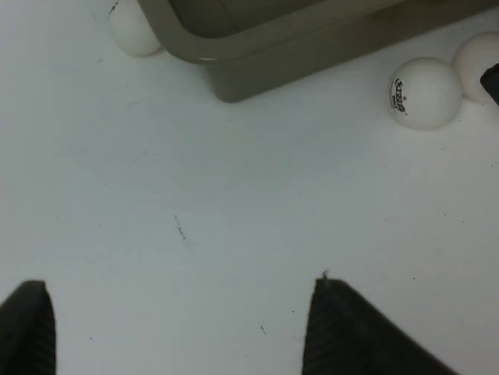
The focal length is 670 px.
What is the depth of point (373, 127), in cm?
40.5
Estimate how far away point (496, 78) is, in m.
0.341
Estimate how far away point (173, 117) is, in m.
0.424
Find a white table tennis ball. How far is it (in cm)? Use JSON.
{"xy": [426, 83], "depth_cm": 37.2}
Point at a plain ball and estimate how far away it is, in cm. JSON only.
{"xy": [489, 48], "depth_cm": 38.0}
